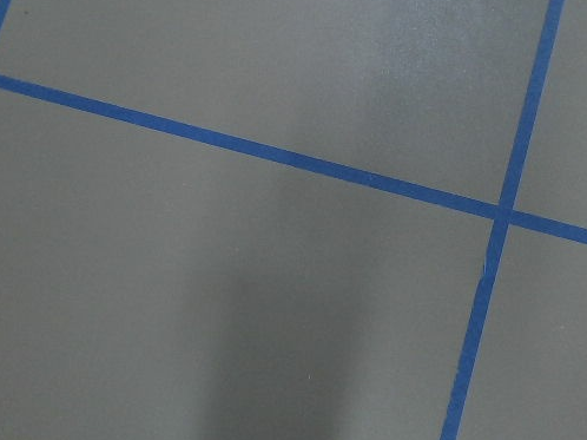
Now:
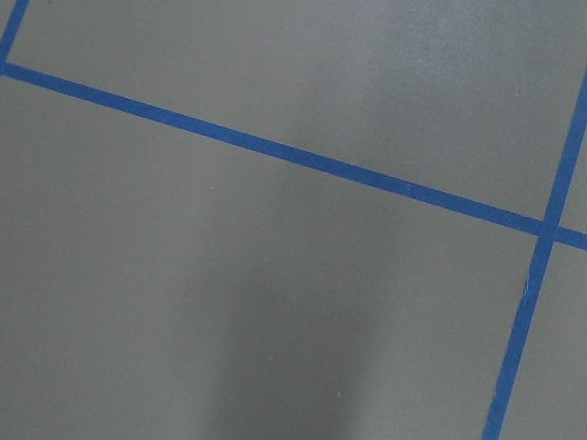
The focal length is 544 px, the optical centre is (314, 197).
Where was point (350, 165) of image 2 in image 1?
[315, 159]
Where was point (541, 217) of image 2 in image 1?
[496, 202]
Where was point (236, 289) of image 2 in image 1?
[210, 280]
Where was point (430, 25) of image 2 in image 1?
[387, 25]
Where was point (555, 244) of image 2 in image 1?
[510, 227]
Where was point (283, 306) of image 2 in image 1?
[255, 294]
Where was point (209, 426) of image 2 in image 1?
[187, 412]
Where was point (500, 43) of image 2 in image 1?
[453, 39]
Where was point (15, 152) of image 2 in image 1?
out of view
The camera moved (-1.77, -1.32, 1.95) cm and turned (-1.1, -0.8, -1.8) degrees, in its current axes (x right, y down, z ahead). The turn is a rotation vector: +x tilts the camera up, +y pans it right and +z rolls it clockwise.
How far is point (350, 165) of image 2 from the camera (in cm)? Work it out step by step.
In image 1: (315, 159)
Lens distortion: small
Without the rotation = (315, 159) rotated by (1.1, 0.8, 1.8) degrees = (324, 149)
Disparity in x = 324 - 350 = -26 px
Pixels from centre = 324 - 314 = 10 px
Depth = (focal length × move right - pixels from centre × move ahead) / disparity = (544 × (-1.77) - 10 × 1.95) / (-26) = (-962.88 - 19.5) / (-26) = -982.38 / (-26) = 37.8 cm
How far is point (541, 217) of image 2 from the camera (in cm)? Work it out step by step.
In image 1: (496, 202)
Lens distortion: small
Without the rotation = (496, 202) rotated by (1.1, 0.8, 1.8) degrees = (504, 197)
Disparity in x = 504 - 541 = -37 px
Pixels from centre = 504 - 314 = 190 px
Depth = (focal length × move right - pixels from centre × move ahead) / disparity = (544 × (-1.77) - 190 × 1.95) / (-37) = (-962.88 - 370.5) / (-37) = -1333.38 / (-37) = 36.0 cm
